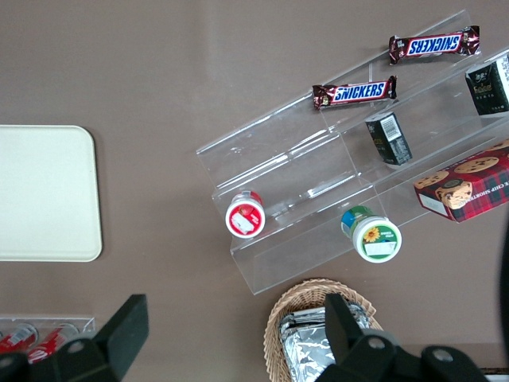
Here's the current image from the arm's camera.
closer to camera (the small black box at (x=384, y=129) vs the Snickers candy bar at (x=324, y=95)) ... small black box
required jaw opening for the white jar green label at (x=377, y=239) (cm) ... 4.7
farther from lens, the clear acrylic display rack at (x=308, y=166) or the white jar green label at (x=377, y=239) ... clear acrylic display rack
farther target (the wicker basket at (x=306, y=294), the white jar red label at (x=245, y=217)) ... wicker basket
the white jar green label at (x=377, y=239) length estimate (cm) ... 7.6
